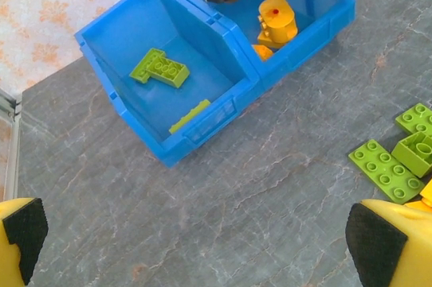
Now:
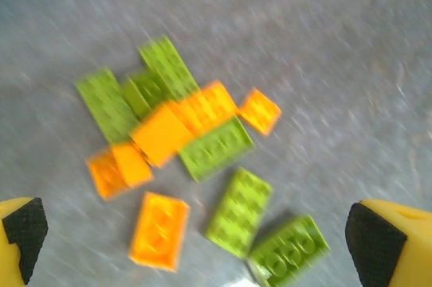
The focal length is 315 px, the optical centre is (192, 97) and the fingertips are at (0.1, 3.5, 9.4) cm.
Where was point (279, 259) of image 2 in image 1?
out of view
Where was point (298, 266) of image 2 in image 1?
out of view
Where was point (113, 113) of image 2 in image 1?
[390, 175]
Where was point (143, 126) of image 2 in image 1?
[429, 180]
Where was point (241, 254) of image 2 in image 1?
out of view
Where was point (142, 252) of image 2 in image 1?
out of view
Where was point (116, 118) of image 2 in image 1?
[395, 179]
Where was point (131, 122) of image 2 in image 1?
[412, 181]
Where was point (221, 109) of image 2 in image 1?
out of view
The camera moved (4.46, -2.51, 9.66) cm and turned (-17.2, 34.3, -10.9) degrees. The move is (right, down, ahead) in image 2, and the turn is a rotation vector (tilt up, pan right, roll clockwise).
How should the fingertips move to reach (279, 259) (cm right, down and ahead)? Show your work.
Same point in image 1: out of view, so can't triangulate
Depth ~ 25.1 cm
Right of the camera = (x - centre x) * depth / focal length = (279 - 192) * 25.1 / 315 = 6.9 cm
Down from the camera = (y - centre y) * depth / focal length = (259 - 97) * 25.1 / 315 = 12.9 cm
Offset = (right, down, depth) - fingertips = (6.9, 12.9, 25.1) - (0.1, 3.5, 9.4) = (6.8, 9.4, 15.7) cm
Between the fingers? no
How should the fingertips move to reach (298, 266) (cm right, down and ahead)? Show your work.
Same point in image 1: out of view, so can't triangulate
Depth ~ 25.2 cm
Right of the camera ~ 8.6 cm
Down from the camera ~ 13.7 cm
Offset = (right, down, depth) - fingertips = (8.6, 13.7, 25.2) - (0.1, 3.5, 9.4) = (8.5, 10.2, 15.8) cm
Between the fingers? no
